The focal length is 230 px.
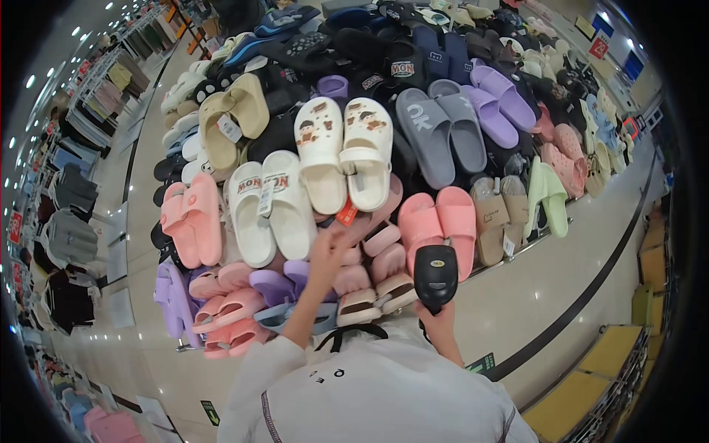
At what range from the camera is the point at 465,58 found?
508 millimetres

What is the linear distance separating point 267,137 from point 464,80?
630 mm

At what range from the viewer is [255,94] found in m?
0.479

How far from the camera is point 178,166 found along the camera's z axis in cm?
63.5

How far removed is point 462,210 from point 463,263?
132mm

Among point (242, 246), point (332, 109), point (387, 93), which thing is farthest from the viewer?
point (387, 93)

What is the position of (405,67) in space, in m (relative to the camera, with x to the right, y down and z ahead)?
(0.176, -0.426, 0.500)

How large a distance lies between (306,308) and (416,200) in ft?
1.235

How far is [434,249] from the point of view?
334mm

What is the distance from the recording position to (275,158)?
0.532m

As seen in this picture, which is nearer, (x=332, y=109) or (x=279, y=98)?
(x=332, y=109)

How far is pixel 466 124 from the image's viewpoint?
522 mm

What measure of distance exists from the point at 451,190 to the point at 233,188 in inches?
21.37

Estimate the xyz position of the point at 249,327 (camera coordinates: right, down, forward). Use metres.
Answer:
(-0.229, 0.262, 0.489)

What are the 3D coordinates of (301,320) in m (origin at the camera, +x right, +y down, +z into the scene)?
(-0.068, 0.166, 0.357)

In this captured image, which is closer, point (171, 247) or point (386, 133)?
point (386, 133)

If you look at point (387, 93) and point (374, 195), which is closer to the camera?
point (374, 195)

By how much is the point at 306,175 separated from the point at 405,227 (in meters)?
0.268

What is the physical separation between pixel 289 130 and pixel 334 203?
0.226 meters

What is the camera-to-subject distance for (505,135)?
477mm

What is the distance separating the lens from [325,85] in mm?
617

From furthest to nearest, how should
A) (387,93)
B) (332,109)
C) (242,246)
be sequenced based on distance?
(387,93), (242,246), (332,109)

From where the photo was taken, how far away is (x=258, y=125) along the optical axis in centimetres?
48.3
